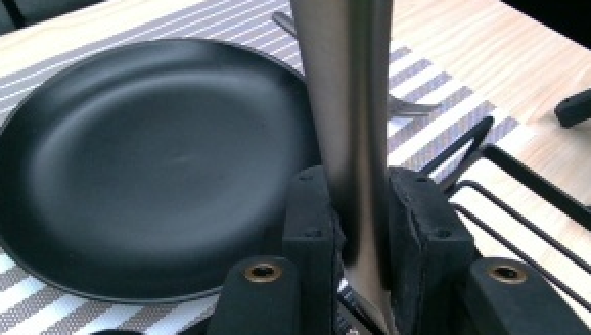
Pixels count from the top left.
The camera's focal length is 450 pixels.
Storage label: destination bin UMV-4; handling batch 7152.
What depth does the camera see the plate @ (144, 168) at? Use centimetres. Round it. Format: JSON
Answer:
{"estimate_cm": 29}
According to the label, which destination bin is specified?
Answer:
Bin UMV-4
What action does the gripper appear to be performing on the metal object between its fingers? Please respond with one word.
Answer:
Grasping
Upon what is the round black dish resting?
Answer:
The round black dish is resting on a striped placemat.
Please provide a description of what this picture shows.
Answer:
A gripper with dark fingers holds a long metal object above a table on which a black plate, a striped placemat, a fork and a black wire structure can be seen.
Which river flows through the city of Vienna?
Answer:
The Danube
